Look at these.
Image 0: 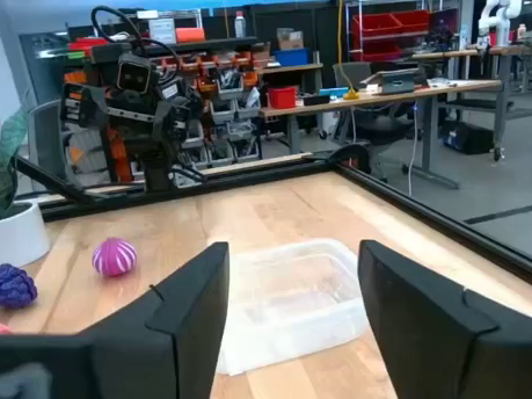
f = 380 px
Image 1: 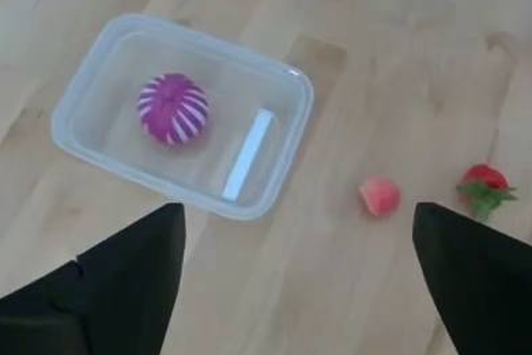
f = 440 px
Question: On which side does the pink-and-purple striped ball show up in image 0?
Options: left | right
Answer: left

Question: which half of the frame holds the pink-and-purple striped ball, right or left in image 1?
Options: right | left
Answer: left

